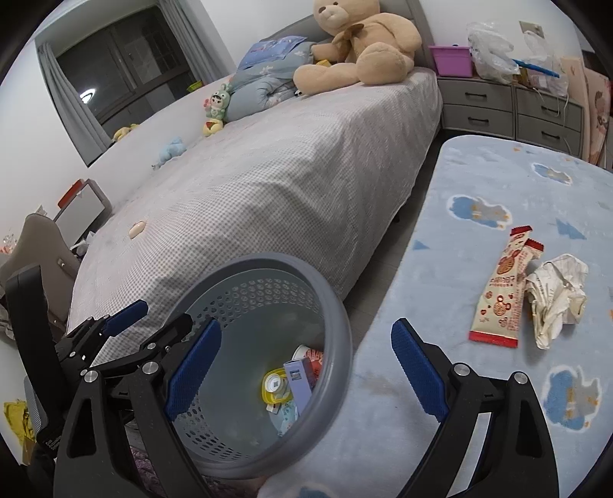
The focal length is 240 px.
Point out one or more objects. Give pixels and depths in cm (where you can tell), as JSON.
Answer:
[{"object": "blanket-covered desk", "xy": [479, 183], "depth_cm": 25.8}, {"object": "crumpled paper", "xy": [558, 297]}, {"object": "snack wrapper", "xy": [502, 291], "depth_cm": 14.0}]

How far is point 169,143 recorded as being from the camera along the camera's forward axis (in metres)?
1.30

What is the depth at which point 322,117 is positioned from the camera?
0.50m

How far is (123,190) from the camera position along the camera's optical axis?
1.20 m

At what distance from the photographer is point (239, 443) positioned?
0.24 meters

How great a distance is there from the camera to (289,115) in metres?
0.68

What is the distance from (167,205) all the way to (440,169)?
55.4 centimetres

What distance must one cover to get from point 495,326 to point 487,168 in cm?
27.4

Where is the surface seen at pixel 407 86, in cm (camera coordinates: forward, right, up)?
(67.4, 39.1, 66.0)

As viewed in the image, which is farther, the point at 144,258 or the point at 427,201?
the point at 144,258

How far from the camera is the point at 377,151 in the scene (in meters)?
0.57

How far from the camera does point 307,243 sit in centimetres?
45.9

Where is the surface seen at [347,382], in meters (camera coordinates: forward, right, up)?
(0.163, 0.032, -0.099)

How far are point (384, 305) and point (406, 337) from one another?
113 mm

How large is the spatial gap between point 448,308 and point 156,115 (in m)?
1.95

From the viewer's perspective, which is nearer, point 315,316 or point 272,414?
point 315,316

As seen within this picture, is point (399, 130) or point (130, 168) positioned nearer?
point (399, 130)

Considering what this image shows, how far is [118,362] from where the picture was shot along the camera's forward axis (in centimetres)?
10.5
